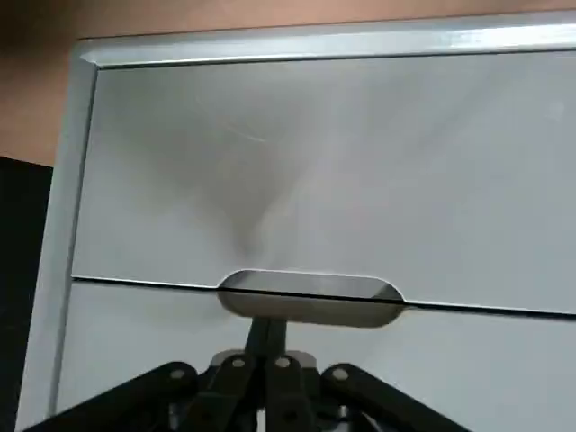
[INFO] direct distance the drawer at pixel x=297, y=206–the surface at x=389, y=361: 100 mm
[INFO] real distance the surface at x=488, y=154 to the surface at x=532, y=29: 73 mm
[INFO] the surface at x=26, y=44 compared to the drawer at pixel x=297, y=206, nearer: The drawer at pixel x=297, y=206
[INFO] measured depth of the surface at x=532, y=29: 192 mm
